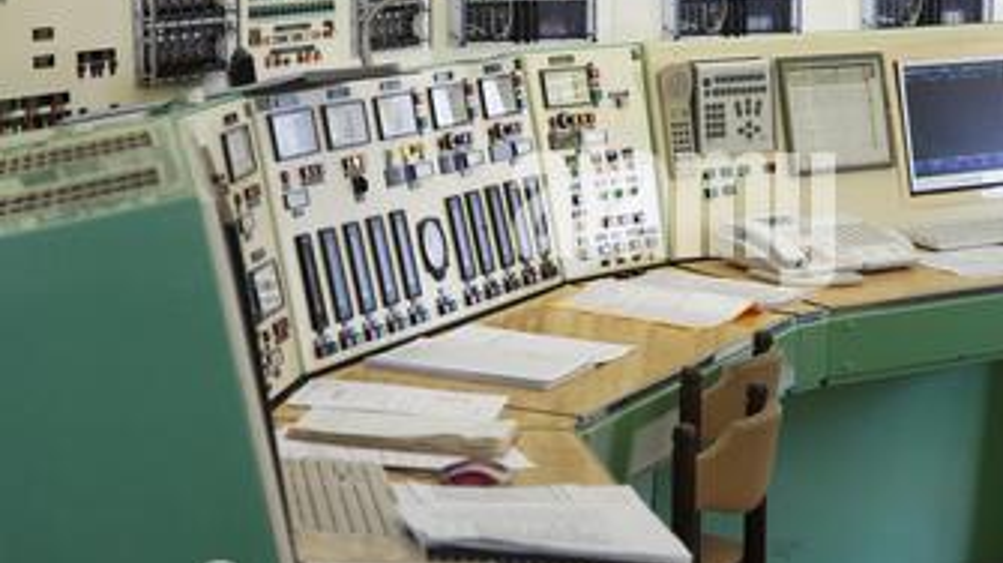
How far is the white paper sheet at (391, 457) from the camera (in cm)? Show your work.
Edges: (279, 449), (533, 464)
Real span ≈ 35.3 cm
Span in pixels = sqrt((533 - 279)^2 + (464 - 449)^2) = 254 px
Focal length ≈ 2120 px
Distance from the camera = focal length * real span / span in pixels = 2120 * 35.3 / 254 = 294.6 cm
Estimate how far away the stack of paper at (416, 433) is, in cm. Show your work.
Edges: (290, 426), (513, 442)
Real span ≈ 32.2 cm
Span in pixels = sqrt((513 - 290)^2 + (442 - 426)^2) = 224 px
Distance from the camera = focal length * real span / span in pixels = 2120 * 32.2 / 224 = 304.8 cm
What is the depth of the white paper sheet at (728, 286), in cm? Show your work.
Edges: (645, 272), (798, 302)
Real span ≈ 31.8 cm
Span in pixels = sqrt((798 - 645)^2 + (302 - 272)^2) = 156 px
Distance from the camera = focal length * real span / span in pixels = 2120 * 31.8 / 156 = 432.2 cm
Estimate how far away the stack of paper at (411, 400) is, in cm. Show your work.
Edges: (294, 392), (505, 405)
Real span ≈ 32.9 cm
Span in pixels = sqrt((505 - 294)^2 + (405 - 392)^2) = 211 px
Distance from the camera = focal length * real span / span in pixels = 2120 * 32.9 / 211 = 330.6 cm
